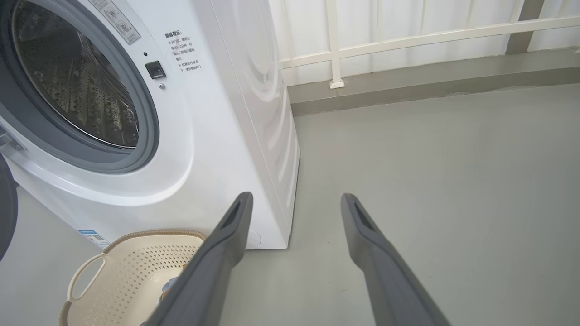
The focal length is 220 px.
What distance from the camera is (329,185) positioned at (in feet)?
2.30

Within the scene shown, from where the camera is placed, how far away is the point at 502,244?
452 millimetres

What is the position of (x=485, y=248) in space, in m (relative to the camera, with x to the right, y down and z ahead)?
(0.412, 0.182, 0.454)

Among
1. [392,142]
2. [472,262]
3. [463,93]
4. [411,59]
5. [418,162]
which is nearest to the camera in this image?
[472,262]

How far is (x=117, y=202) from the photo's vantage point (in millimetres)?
491

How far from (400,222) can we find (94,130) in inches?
29.36

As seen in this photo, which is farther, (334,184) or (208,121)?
(334,184)

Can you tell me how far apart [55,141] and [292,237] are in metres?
0.56

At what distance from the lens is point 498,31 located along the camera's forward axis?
86.5 cm

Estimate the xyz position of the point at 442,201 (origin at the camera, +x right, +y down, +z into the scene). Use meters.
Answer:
(0.393, 0.100, 0.568)

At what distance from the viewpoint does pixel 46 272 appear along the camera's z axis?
0.67 meters

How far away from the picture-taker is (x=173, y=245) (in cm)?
53.6

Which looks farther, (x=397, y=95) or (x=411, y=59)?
(x=411, y=59)

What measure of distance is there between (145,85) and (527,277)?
29.08 inches

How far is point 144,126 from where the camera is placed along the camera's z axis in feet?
1.20

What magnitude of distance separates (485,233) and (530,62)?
95.1 centimetres

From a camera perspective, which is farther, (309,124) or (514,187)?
(309,124)

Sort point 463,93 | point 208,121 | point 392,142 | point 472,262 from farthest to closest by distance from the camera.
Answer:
point 463,93, point 392,142, point 472,262, point 208,121

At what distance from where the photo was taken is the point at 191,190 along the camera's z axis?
1.419 feet

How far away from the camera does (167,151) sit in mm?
402

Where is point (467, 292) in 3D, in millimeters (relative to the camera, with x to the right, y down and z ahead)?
(332, 243, 403)

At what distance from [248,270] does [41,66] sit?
0.61 m

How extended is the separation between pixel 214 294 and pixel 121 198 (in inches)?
22.05
